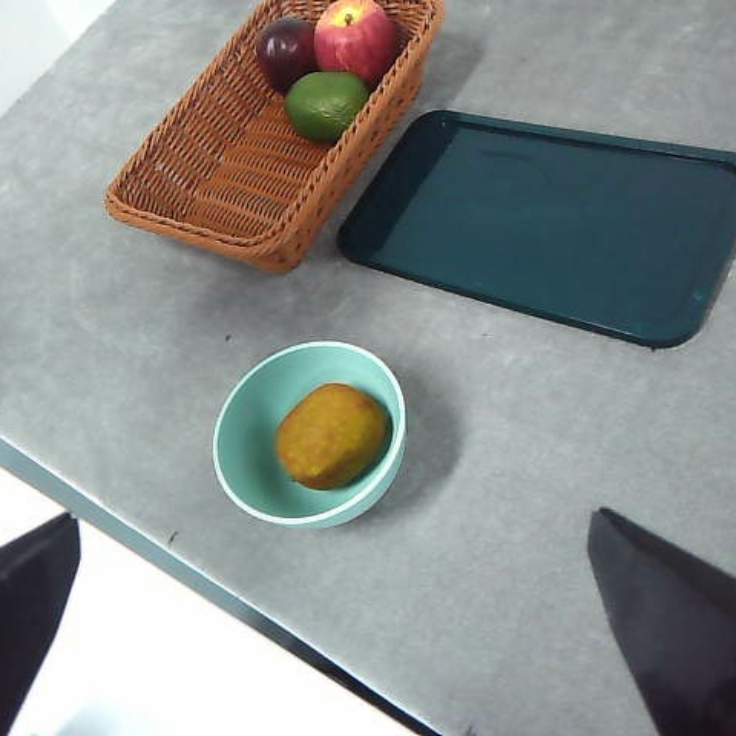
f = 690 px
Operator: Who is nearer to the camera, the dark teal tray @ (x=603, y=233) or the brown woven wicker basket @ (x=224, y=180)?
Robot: the dark teal tray
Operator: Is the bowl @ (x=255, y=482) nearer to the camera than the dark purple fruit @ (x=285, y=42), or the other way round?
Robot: the bowl
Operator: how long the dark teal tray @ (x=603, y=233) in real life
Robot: 0.266 metres
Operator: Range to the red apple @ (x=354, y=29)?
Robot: 0.562 metres
